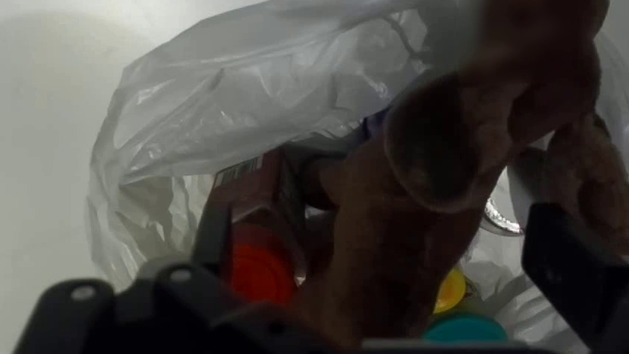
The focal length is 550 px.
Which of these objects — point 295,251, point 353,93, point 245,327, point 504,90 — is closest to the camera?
point 245,327

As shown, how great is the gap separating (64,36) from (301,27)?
0.144 m

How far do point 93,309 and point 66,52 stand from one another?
249mm

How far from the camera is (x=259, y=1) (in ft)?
0.968

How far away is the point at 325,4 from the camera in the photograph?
262mm

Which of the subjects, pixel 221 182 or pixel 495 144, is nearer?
pixel 495 144

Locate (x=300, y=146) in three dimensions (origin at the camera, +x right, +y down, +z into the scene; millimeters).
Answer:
(-9, -18, 322)

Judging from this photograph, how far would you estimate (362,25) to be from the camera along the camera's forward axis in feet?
0.853

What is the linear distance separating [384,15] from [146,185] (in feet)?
0.503

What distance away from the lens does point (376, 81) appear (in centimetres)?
28.8

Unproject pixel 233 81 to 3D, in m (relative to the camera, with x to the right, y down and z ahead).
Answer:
(-0.041, -0.049, 0.275)

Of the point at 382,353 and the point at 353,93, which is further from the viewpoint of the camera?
the point at 353,93

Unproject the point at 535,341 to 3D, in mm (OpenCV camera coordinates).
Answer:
(147, 109, 385)

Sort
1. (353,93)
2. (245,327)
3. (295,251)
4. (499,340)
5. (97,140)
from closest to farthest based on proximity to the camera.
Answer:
(245,327) → (295,251) → (353,93) → (97,140) → (499,340)

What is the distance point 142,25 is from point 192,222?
121 mm

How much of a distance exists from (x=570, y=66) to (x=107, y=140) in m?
0.231

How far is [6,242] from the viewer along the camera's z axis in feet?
1.198

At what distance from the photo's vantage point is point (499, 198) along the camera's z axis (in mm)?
343

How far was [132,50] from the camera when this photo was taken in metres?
0.306

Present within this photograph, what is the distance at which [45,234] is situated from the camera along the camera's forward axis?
1.190 feet

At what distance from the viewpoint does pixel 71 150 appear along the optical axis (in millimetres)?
335

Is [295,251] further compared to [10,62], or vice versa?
[10,62]

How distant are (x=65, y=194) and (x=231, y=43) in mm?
166
